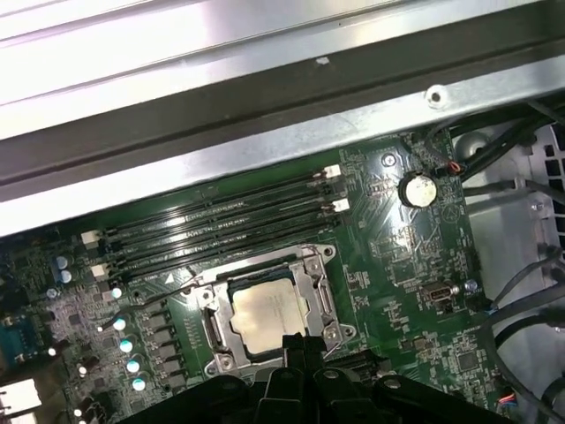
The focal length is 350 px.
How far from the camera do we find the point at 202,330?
0.757 feet

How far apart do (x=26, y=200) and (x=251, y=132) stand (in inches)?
1.95

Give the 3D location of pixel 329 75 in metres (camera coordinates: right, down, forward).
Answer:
(0.010, -0.029, 0.073)

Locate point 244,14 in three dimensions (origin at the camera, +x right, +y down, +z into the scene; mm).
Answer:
(-25, -137, 235)

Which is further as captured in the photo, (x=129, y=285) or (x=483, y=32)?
(x=129, y=285)

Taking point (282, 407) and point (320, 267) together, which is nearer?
point (282, 407)

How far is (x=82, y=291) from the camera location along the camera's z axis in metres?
0.23

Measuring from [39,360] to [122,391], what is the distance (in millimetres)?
55

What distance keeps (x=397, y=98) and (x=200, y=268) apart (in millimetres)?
181

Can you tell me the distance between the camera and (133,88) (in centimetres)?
23.4

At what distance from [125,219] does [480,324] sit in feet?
0.82

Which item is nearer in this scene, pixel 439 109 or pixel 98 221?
pixel 439 109

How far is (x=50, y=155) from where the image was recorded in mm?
72

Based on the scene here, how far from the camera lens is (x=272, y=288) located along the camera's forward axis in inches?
8.75

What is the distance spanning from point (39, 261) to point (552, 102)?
0.34m

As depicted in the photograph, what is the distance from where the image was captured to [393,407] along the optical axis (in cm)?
10.2

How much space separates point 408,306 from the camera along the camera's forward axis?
0.24m

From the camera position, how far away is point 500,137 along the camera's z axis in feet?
0.78

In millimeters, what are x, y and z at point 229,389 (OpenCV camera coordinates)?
(-16, 53, 106)

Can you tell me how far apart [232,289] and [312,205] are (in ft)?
0.24

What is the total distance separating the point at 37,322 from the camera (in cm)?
22.6
